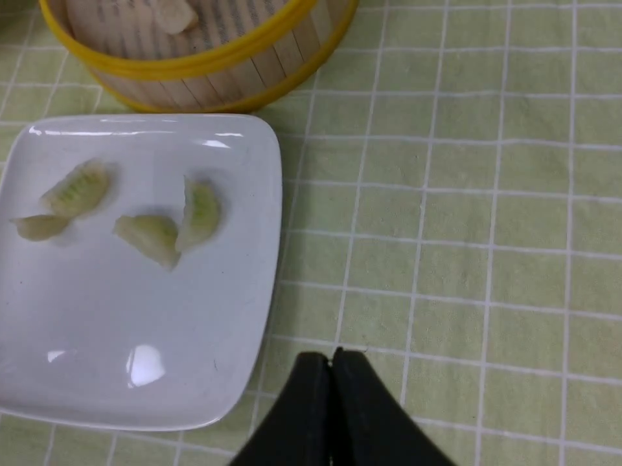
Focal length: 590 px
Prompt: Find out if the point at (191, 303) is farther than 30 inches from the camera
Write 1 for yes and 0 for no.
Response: 0

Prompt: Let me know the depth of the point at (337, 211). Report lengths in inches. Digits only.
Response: 16.7

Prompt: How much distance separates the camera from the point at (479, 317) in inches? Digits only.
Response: 14.9

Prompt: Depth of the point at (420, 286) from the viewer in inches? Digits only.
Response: 15.5

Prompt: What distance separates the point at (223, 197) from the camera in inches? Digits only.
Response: 17.4

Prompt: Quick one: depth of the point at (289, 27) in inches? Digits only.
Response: 16.5

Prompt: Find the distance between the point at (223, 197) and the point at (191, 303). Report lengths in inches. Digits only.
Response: 3.3

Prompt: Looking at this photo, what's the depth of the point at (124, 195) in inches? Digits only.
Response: 18.2

